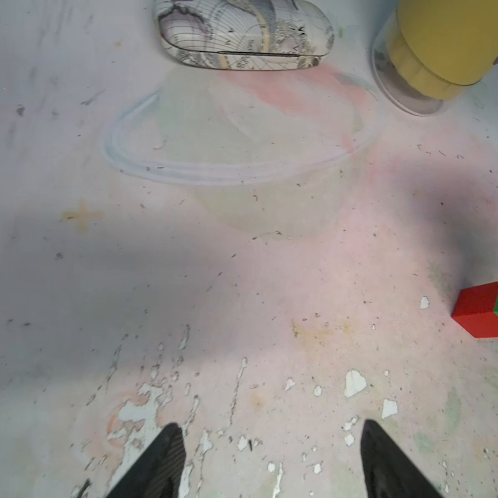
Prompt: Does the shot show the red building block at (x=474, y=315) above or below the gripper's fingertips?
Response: Above

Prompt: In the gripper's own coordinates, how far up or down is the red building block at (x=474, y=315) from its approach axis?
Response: Down 58 millimeters

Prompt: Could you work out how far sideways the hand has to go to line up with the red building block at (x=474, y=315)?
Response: Right 178 millimeters

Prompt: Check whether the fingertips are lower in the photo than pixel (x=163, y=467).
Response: Nope

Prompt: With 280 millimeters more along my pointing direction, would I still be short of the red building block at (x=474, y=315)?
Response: Nope

